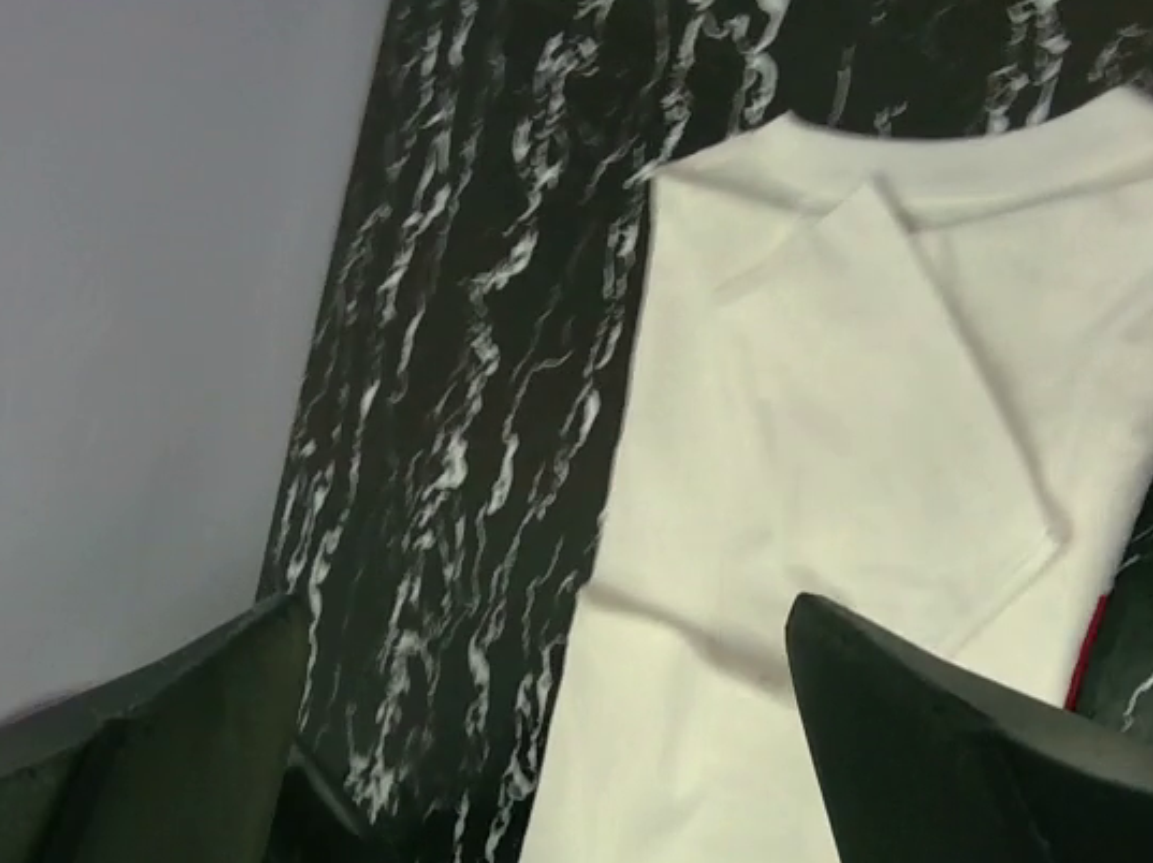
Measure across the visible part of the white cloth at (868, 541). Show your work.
Actual span ≈ 24.4 cm
Endpoints: (610, 491), (1104, 588)
Apparent span = sqrt((1104 - 610)^2 + (588 - 491)^2) = 503 px
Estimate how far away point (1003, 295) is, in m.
0.331
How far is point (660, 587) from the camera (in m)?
0.453
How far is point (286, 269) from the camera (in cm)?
74.2
